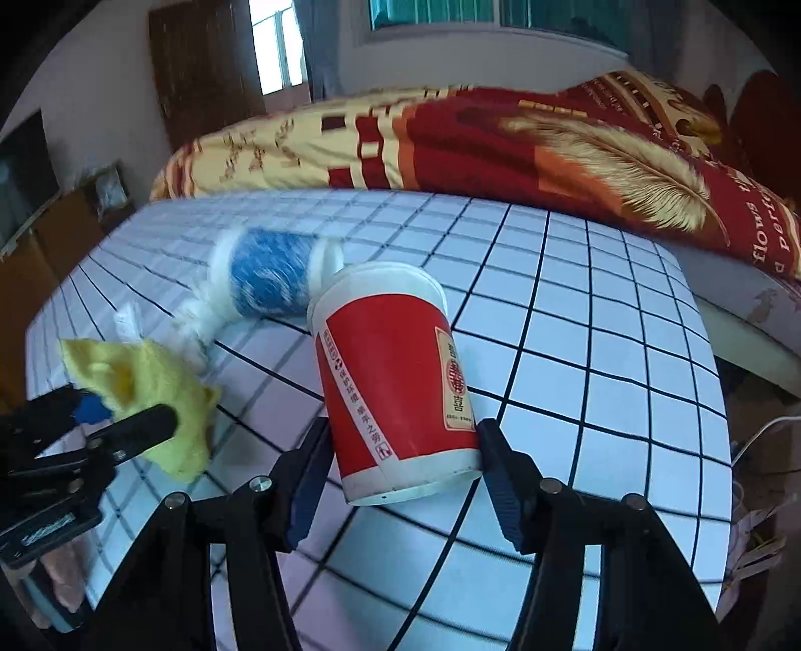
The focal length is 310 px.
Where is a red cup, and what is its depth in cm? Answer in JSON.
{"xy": [390, 369], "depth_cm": 9.5}
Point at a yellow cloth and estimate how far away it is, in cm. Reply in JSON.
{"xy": [143, 380], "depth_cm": 10.5}
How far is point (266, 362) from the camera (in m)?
0.19
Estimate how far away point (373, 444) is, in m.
0.09
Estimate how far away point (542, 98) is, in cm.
52.0
